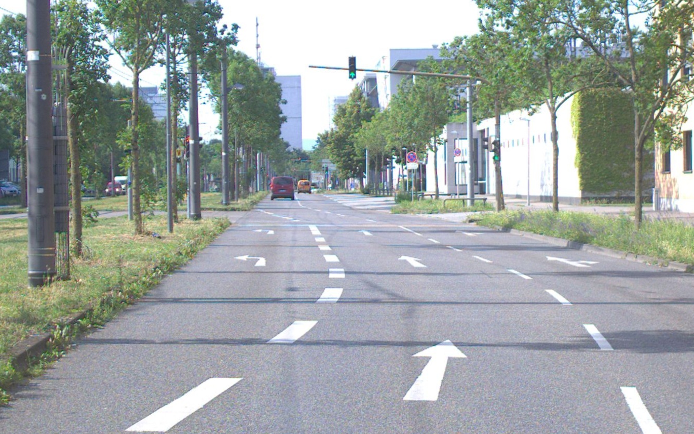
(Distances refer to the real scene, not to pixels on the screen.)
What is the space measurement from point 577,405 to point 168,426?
3.09 metres

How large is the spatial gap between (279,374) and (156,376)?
0.99 meters

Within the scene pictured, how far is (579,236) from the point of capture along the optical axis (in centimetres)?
4527

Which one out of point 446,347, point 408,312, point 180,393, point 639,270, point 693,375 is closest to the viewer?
point 180,393

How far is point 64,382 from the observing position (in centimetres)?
1384

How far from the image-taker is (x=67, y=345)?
15932mm

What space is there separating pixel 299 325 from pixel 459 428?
316 inches

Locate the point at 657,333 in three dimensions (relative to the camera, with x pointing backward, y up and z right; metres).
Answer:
(-18.89, -1.23, 3.31)

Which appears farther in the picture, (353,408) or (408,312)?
(408,312)

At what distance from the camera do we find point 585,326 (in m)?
19.8

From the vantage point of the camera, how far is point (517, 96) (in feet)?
231

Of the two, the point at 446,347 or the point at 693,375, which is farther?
the point at 446,347

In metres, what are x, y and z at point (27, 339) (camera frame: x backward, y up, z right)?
(-15.65, -1.07, -2.80)

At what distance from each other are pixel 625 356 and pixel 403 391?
369 centimetres

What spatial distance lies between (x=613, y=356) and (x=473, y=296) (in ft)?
27.7

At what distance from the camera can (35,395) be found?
13043 millimetres

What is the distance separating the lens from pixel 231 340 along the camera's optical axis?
17.7 metres

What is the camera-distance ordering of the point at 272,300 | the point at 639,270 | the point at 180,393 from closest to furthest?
the point at 180,393, the point at 272,300, the point at 639,270

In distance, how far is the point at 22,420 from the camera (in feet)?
38.3

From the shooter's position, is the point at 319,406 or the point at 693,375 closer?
the point at 319,406

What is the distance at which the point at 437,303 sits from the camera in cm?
2307

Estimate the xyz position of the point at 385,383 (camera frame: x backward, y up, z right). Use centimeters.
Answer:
(-1396, -130, 30)

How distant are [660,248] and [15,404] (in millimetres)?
25130
